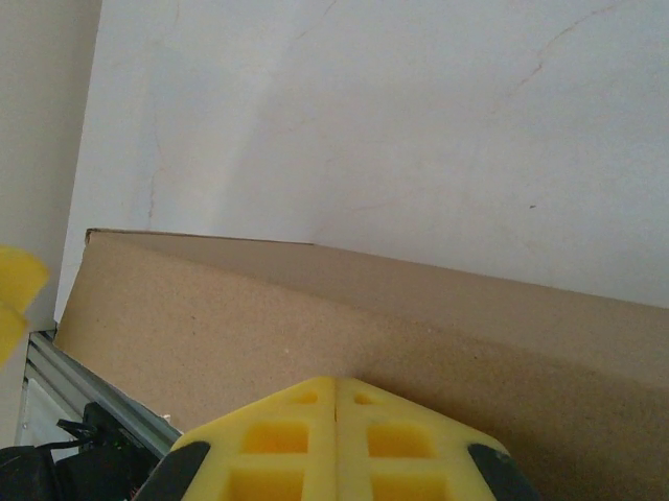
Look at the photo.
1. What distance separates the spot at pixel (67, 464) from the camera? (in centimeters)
39.0 centimeters, roughly.
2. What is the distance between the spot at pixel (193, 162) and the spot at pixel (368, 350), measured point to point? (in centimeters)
About 35.4 centimeters apart.
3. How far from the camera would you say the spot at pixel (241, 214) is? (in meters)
About 0.355 meters.
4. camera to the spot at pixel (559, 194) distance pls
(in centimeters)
Roughly 21.4 centimeters from the viewpoint.
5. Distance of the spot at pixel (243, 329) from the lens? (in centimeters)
Estimated at 11.6 centimeters.
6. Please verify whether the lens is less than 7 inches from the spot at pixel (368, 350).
yes
